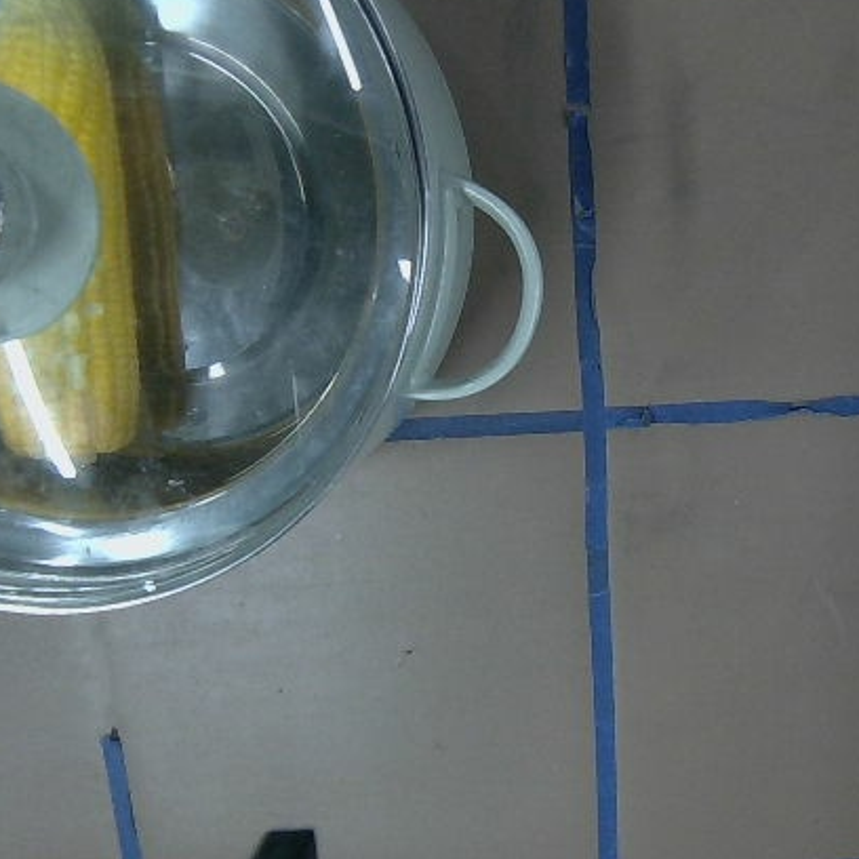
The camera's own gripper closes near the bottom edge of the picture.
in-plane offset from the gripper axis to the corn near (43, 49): 18.1 cm to the left / 19.2 cm up
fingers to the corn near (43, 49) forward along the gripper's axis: 18.9 cm
